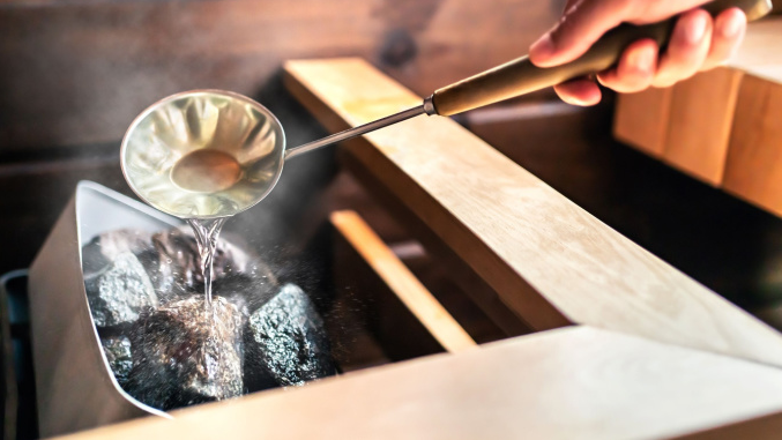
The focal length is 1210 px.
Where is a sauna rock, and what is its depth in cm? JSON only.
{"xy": [187, 353], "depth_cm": 66.2}
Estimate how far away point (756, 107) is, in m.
0.92
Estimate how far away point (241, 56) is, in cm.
100.6
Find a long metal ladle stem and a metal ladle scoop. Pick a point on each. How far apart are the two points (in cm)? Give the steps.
Long metal ladle stem: at (362, 129), depth ≈ 71.5 cm
Metal ladle scoop: at (254, 153), depth ≈ 76.0 cm
Offset across the image ≈ 6.8 cm
Depth offset = 76.0 - 71.5 = 4.5 cm
Distance = sqrt(offset across the image^2 + depth offset^2) = sqrt(6.8^2 + 4.5^2) = 8.2 cm
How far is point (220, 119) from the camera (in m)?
0.77
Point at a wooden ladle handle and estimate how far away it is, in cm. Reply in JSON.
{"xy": [590, 60], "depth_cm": 64.5}
